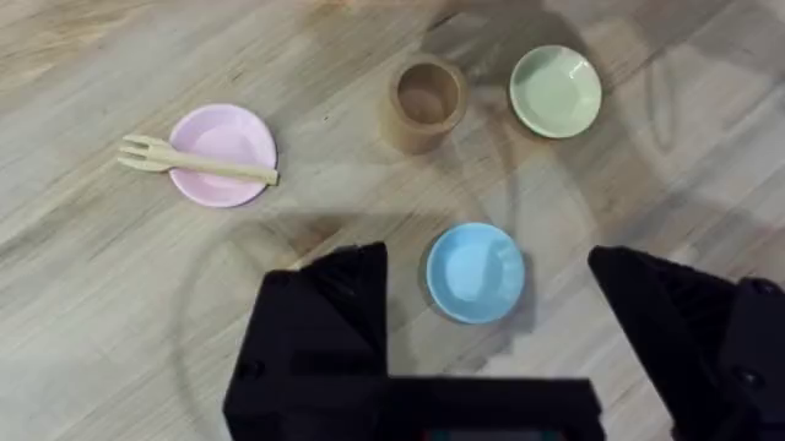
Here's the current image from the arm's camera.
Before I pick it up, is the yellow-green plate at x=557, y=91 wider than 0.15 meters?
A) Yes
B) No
B
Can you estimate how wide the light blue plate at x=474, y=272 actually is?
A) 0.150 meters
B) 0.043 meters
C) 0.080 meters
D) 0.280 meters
C
